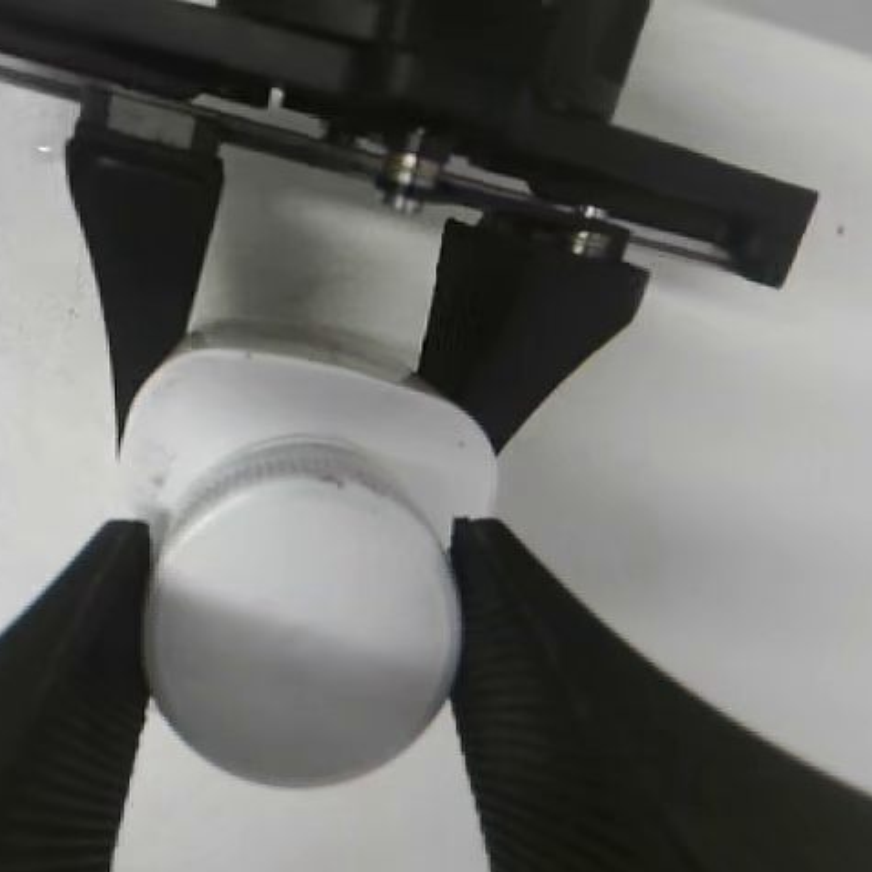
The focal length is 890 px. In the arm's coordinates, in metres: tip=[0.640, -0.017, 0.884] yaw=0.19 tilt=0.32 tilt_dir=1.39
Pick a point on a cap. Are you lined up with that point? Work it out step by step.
Cap: at (301, 630)
Going straight down, the gripper lands at: (303, 592)
Error right in the picture: about -0.004 m
Error up in the picture: about 0.003 m
Picture right, in the arm's axes = (cos(yaw), sin(yaw)) = (cos(0.19), sin(0.19)) = (0.982, 0.189)
Picture up, in the arm's axes = (-sin(yaw), cos(yaw)) = (-0.189, 0.982)
Move = error right * picture right + error up * picture up = -0.004 * (0.982, 0.189) + 0.003 * (-0.189, 0.982) = (-0.004, 0.002) m
New position = tip + move = (0.640, -0.017) + (-0.004, 0.002) = (0.636, -0.015) m
Distance to move = sqrt((-0.004)^2 + 0.002^2) = 0.004 m
Lined up (within 0.02 m)? 0.004 < 0.02, so yes
